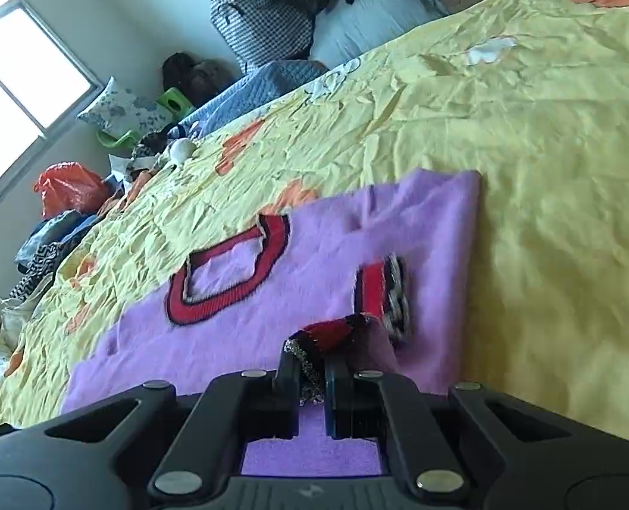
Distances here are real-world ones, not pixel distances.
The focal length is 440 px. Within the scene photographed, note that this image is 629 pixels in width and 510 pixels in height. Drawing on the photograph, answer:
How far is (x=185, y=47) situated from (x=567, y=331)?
3.29 metres

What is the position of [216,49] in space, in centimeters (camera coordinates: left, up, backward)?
(68.7, 143.9, -283.5)

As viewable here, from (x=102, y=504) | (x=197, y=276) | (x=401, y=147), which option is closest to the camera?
(x=102, y=504)

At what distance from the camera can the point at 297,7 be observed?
1.79 metres

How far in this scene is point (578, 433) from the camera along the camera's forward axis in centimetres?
6.4

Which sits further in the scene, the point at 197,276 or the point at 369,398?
the point at 197,276

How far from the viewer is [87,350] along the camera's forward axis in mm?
542

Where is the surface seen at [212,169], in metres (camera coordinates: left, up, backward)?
(0.171, 0.144, -0.725)

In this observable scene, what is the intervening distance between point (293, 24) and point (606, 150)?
1.90m

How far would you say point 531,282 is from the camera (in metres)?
0.20

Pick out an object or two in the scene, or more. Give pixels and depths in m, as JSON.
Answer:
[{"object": "sweater", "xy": [304, 278], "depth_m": 0.318}, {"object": "red cuff", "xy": [382, 290], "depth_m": 0.245}]

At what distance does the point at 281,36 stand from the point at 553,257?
1.94m

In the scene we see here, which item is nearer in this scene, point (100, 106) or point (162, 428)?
point (162, 428)

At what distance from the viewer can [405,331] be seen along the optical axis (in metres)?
0.22

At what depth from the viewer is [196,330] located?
14.59 inches

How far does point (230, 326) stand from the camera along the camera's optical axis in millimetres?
341

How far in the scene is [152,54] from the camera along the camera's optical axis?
9.515 ft

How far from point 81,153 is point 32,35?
0.95 m
